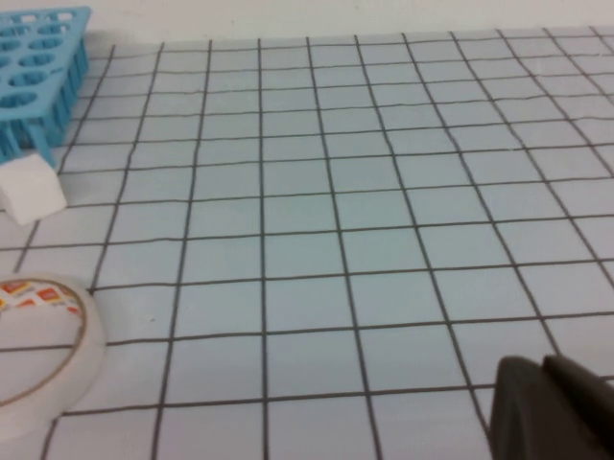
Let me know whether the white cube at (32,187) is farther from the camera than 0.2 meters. yes
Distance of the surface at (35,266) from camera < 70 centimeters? yes
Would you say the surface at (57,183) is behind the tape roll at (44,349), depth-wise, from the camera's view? yes
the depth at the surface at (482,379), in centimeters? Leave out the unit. 26.6
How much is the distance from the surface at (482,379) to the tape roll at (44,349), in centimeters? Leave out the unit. 20.5
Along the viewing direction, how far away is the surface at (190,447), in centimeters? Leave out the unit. 24.2
